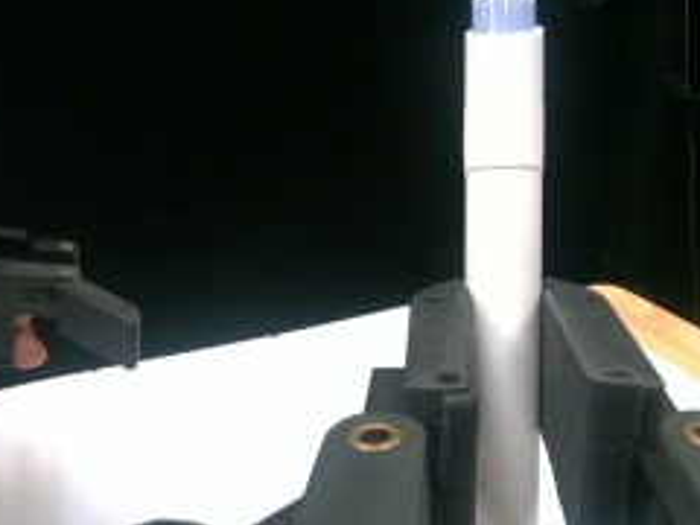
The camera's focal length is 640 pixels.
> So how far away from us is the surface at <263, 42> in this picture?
It's about 755 millimeters away.
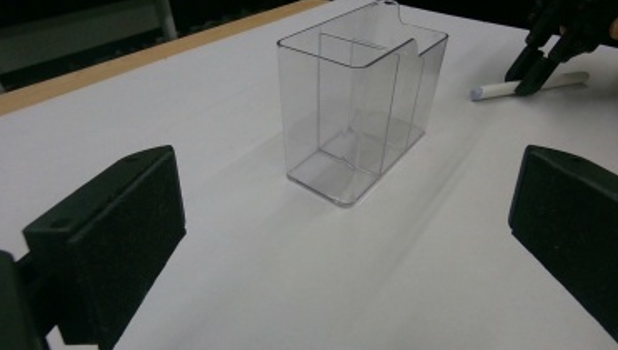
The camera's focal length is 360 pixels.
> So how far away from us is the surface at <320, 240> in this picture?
It's about 231 millimeters away.
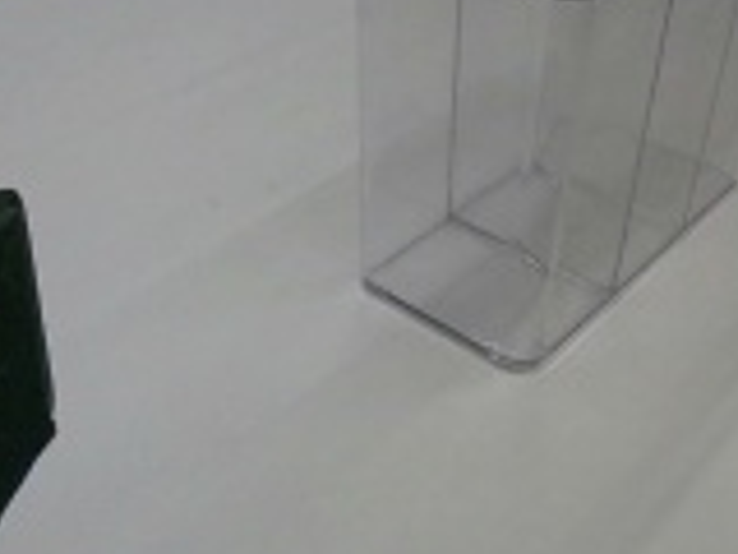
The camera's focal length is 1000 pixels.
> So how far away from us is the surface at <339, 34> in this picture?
It's about 433 millimeters away.
